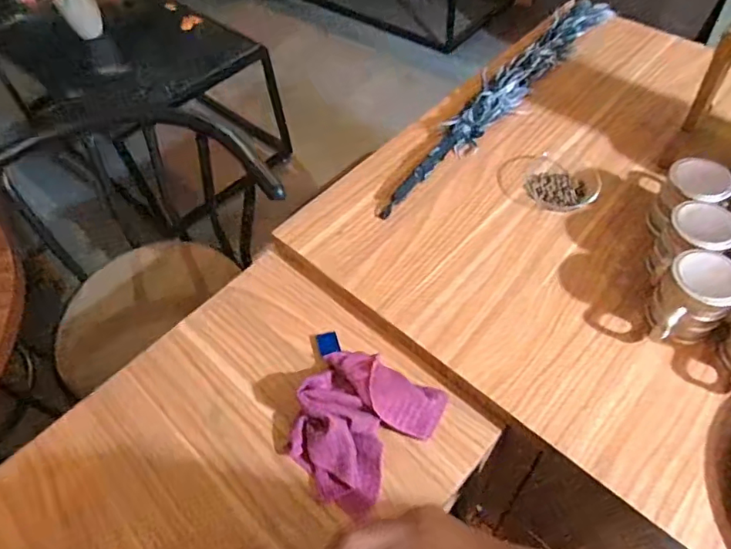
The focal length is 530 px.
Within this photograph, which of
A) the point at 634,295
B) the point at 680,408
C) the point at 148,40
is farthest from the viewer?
the point at 148,40

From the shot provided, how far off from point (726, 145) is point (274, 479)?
0.704 m

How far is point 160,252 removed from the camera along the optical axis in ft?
3.451

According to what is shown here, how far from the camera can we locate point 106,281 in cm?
103.2

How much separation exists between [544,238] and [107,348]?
75.4 cm

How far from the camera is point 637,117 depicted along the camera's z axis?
84.1cm

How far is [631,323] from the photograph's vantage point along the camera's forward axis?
62.2 centimetres

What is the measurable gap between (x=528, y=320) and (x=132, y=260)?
0.774m

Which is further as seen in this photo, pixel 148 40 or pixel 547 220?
pixel 148 40

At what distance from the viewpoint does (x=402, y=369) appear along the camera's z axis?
644 mm

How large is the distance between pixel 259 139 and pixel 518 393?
1777mm

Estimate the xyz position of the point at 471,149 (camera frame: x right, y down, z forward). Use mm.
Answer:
(163, -192, 812)

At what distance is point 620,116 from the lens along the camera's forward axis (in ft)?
2.784

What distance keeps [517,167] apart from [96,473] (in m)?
0.673

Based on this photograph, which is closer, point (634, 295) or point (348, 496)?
point (348, 496)

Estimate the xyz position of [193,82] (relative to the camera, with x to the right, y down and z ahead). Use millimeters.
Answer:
(-680, -757, 2102)

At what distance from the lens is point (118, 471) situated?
0.605 metres

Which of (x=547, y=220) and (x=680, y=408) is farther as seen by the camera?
(x=547, y=220)

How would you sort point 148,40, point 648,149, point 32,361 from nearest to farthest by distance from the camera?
1. point 648,149
2. point 32,361
3. point 148,40

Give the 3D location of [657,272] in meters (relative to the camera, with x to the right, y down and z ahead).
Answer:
(0.345, -0.003, 0.624)

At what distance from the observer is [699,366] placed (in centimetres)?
58.2

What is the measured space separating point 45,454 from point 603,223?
2.449 feet

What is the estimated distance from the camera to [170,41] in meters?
2.095
